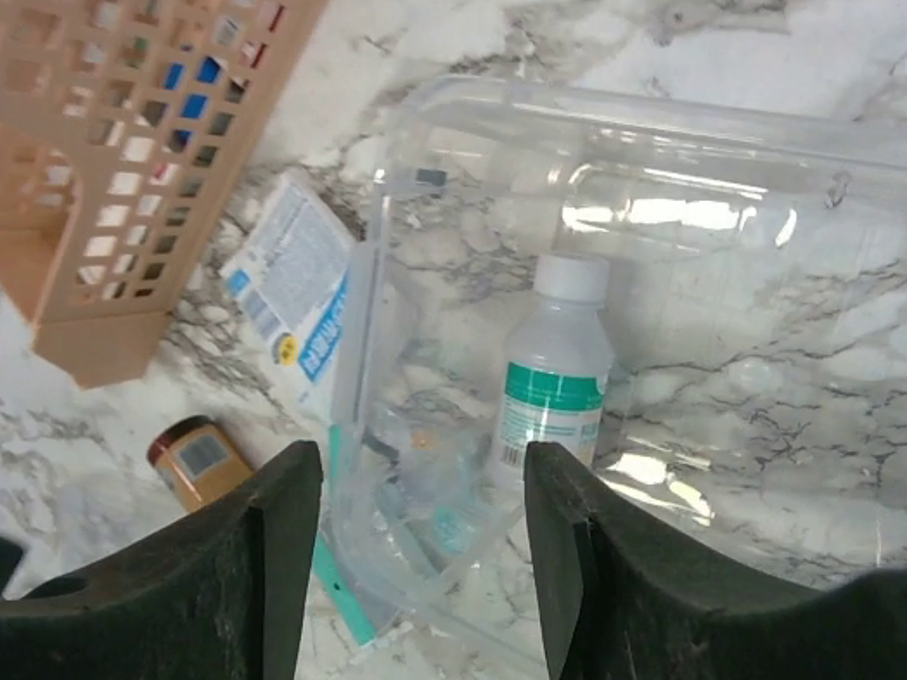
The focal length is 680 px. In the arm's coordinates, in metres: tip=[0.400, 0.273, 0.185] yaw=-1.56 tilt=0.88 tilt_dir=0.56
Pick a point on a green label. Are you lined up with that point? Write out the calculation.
Green label: at (547, 391)
Spot straight below the gripper: (641, 358)
Offset right in the picture ≈ -0.023 m
Offset up in the picture ≈ -0.010 m
Picture right, in the arm's axes = (cos(yaw), sin(yaw)) = (cos(-1.56), sin(-1.56)) = (0.011, -1.000)
Picture up, in the arm's axes = (-sin(yaw), cos(yaw)) = (1.000, 0.011)
Move = offset right · picture right + offset up · picture up = -0.023 · (0.011, -1.000) + (-0.010) · (1.000, 0.011) = (-0.010, 0.023) m
Target = tip + move = (0.400, 0.273) + (-0.010, 0.023) = (0.390, 0.296) m
Length of the move = √((-0.010)² + 0.023²) = 0.025 m
Lined up (within 0.02 m)? 0.025 ≥ 0.02, so no
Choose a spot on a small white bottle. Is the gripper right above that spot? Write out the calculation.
Small white bottle: at (559, 353)
Spot straight below the gripper: (641, 358)
Offset right in the picture ≈ -0.019 m
Offset up in the picture ≈ 0.005 m
Picture right, in the arm's axes = (cos(yaw), sin(yaw)) = (cos(-1.56), sin(-1.56)) = (0.011, -1.000)
Picture up, in the arm's axes = (-sin(yaw), cos(yaw)) = (1.000, 0.011)
Move = offset right · picture right + offset up · picture up = -0.019 · (0.011, -1.000) + 0.005 · (1.000, 0.011) = (0.005, 0.019) m
Target = tip + move = (0.400, 0.273) + (0.005, 0.019) = (0.405, 0.292) m
Length of the move = √(0.005² + 0.019²) = 0.01965 m
Lined up (within 0.02 m)? 0.01965 < 0.02, so yes
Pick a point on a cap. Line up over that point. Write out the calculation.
Cap: at (575, 279)
Spot straight below the gripper: (641, 358)
Offset right in the picture ≈ -0.016 m
Offset up in the picture ≈ 0.034 m
Picture right, in the arm's axes = (cos(yaw), sin(yaw)) = (cos(-1.56), sin(-1.56)) = (0.011, -1.000)
Picture up, in the arm's axes = (-sin(yaw), cos(yaw)) = (1.000, 0.011)
Move = offset right · picture right + offset up · picture up = -0.016 · (0.011, -1.000) + 0.034 · (1.000, 0.011) = (0.034, 0.016) m
Target = tip + move = (0.400, 0.273) + (0.034, 0.016) = (0.434, 0.289) m
Length of the move = √(0.034² + 0.016²) = 0.038 m
Lined up to begin with (within 0.02 m)? 0.038 ≥ 0.02, so no
